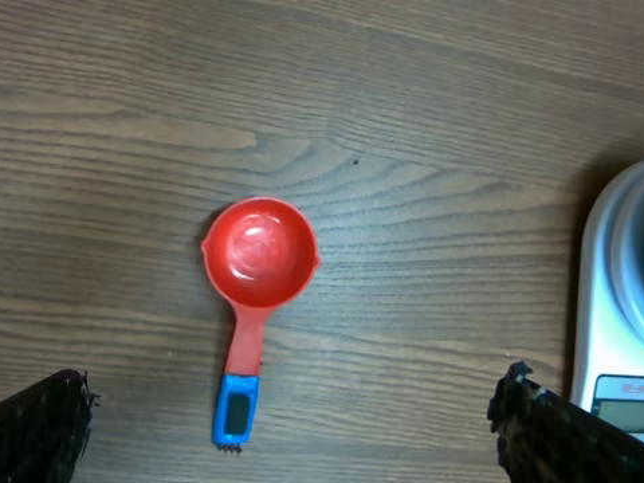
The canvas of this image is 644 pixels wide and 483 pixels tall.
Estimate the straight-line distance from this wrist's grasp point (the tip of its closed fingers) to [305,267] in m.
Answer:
0.161

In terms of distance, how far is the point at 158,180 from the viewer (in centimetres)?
26.4

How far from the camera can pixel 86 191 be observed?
253mm

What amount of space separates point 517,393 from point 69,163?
0.261m

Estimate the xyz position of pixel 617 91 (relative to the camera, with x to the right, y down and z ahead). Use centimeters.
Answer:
(22.8, -11.5, 34.6)

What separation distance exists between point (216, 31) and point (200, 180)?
9.7 centimetres

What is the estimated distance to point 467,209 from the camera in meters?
0.312

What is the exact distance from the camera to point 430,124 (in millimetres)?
308

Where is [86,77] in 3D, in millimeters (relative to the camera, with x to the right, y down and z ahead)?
(-143, -100, 256)

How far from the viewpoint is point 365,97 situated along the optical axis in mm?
298

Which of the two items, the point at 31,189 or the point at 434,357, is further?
the point at 434,357

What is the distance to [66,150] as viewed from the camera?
0.251 metres

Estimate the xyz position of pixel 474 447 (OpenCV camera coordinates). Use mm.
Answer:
(105, 143, 306)

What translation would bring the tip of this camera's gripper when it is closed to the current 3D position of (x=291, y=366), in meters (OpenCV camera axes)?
(-0.013, 0.046, 0.183)

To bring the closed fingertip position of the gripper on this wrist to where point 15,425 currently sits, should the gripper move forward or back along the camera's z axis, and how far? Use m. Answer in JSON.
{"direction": "back", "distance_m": 0.025}

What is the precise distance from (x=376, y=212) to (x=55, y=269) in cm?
20.2

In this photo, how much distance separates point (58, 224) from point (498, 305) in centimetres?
29.3

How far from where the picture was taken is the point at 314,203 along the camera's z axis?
0.286 metres

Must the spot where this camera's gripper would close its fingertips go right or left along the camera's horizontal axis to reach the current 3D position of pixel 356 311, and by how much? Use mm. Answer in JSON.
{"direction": "right", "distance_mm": 28}

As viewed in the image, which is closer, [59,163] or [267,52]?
[59,163]

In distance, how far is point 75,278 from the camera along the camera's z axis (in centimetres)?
25.0

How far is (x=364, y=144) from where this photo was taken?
29.6 centimetres

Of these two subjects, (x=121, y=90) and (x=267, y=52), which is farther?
(x=267, y=52)

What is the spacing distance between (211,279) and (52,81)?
0.506 ft

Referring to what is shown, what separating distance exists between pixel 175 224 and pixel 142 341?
7.3cm
